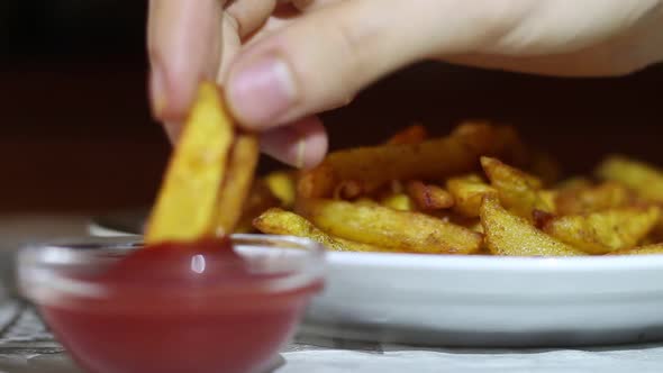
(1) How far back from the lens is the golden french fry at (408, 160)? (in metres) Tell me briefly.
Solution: The camera is 0.47 m from the golden french fry at (408, 160).
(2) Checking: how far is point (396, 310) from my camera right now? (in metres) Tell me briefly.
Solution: 0.39 m or so.
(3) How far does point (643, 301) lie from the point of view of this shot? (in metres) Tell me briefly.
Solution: Approximately 0.39 m.
